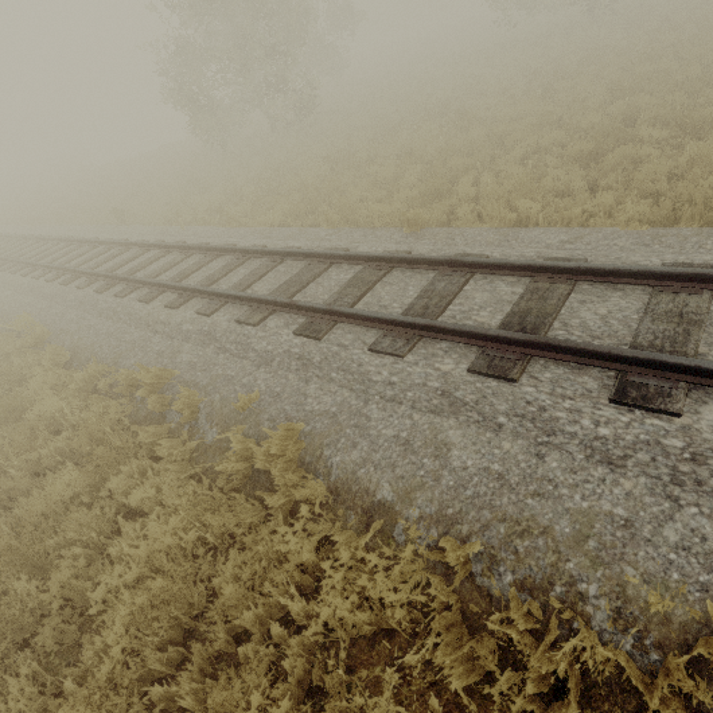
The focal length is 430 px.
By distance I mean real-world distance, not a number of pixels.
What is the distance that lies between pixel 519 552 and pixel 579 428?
1235 mm

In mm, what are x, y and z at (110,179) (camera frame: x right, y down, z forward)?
(-14225, -10227, 26391)

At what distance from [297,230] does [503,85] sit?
12711 mm

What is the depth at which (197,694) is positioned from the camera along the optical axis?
334 cm

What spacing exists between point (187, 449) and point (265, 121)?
2786 cm

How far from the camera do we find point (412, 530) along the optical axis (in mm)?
3699

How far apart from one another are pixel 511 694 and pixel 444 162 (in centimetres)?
1182

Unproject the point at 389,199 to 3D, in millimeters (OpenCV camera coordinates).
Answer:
(857, -3884, 10968)

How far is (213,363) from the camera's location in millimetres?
6658

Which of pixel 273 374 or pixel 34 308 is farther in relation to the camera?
pixel 34 308

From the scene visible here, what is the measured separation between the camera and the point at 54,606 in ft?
13.5

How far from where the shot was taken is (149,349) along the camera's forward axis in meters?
7.67

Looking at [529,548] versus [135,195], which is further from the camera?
[135,195]

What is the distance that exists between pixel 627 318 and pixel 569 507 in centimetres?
244

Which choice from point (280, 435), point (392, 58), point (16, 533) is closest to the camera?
point (280, 435)

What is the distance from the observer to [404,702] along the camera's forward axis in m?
3.05

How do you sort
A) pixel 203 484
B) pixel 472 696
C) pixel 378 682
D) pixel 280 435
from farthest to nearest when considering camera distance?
1. pixel 203 484
2. pixel 280 435
3. pixel 378 682
4. pixel 472 696

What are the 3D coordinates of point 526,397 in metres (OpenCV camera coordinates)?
(1.67, 0.41, 4.13)

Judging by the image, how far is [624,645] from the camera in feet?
8.94

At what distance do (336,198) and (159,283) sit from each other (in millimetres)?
5481

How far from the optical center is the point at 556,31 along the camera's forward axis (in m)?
25.4

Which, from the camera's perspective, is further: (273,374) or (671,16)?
(671,16)

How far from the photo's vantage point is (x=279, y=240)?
10.3m
